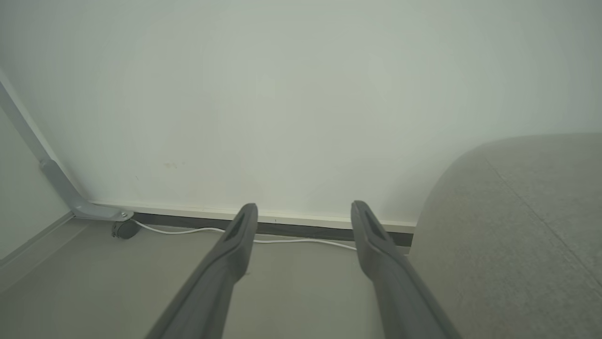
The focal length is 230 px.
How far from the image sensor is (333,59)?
1.271ft

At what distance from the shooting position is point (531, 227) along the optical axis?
0.169 meters

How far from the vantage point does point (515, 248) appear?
17.1cm

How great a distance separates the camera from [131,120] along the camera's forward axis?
1.766ft

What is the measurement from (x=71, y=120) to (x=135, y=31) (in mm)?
333

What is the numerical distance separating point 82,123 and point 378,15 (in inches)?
27.99

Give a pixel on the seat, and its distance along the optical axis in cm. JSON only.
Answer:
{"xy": [517, 226], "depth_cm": 17.9}

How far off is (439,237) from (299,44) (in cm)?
36.0

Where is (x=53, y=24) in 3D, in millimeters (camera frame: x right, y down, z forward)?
(-501, -332, 439)

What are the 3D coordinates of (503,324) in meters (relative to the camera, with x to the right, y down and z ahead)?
(0.147, 0.099, 0.160)

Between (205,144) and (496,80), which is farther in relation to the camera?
(205,144)

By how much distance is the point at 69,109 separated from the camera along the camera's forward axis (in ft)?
1.815

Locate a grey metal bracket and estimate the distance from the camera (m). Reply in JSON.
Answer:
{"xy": [61, 189], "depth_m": 0.662}

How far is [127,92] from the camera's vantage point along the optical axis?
1.635ft

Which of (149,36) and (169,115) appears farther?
(169,115)

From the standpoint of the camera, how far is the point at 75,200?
0.691 metres

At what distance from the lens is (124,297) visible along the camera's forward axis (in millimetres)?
521

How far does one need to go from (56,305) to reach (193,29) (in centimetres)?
68.0

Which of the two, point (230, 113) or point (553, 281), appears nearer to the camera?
point (553, 281)
